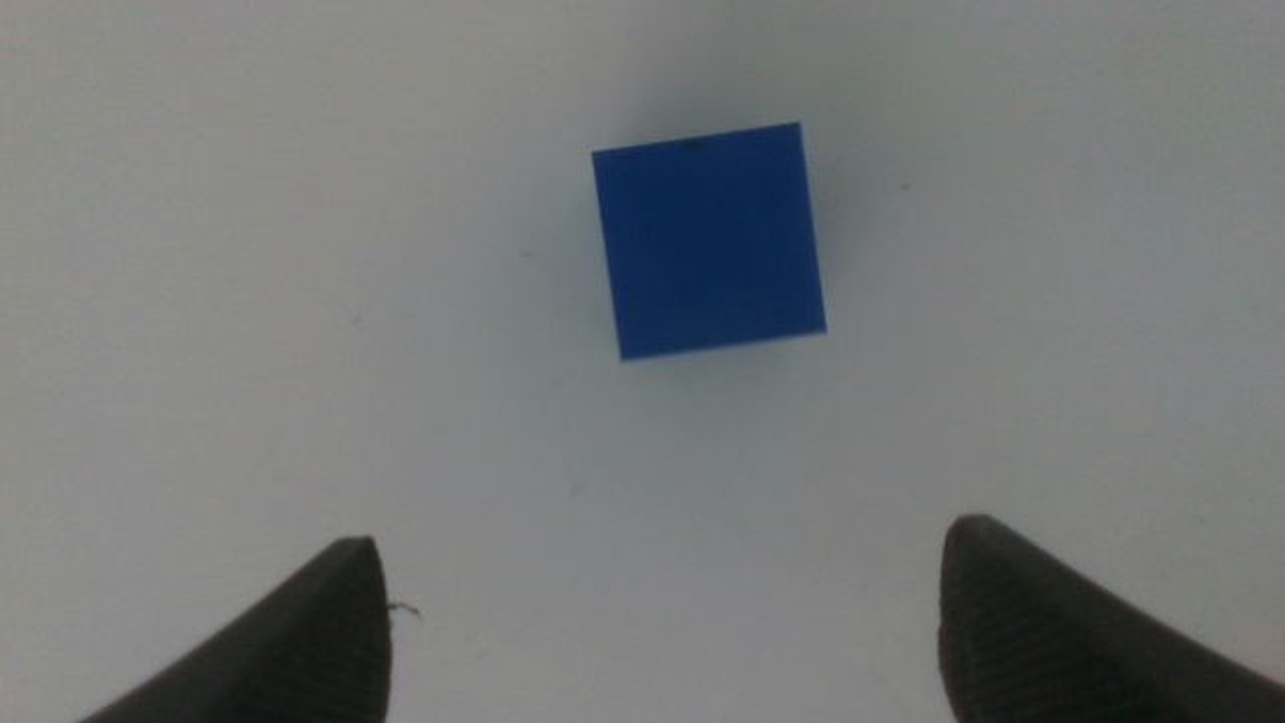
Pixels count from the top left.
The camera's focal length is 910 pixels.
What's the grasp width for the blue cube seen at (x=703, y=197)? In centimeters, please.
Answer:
4.9 cm
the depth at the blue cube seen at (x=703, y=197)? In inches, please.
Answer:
8.5 in
